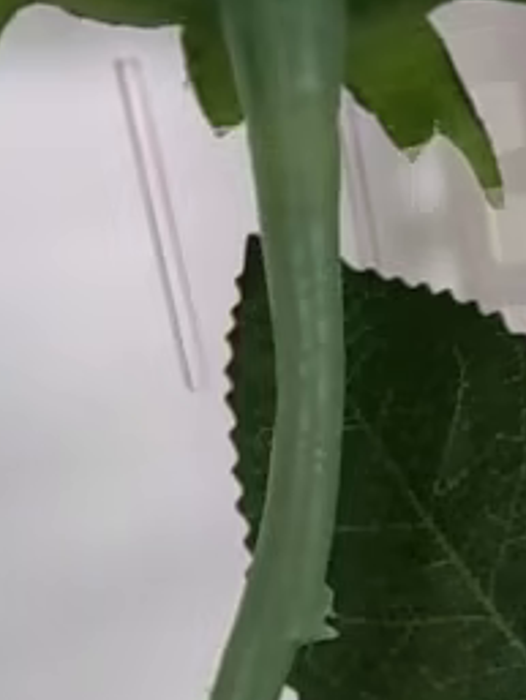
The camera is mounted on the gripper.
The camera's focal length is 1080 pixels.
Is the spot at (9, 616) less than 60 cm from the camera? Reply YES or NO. YES
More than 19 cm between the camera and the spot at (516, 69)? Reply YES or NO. YES
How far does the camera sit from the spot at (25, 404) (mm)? about 255 mm
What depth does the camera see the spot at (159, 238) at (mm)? about 258 mm
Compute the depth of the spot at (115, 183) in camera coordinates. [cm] about 25.5 cm
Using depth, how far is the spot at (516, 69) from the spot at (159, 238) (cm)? about 8.8 cm
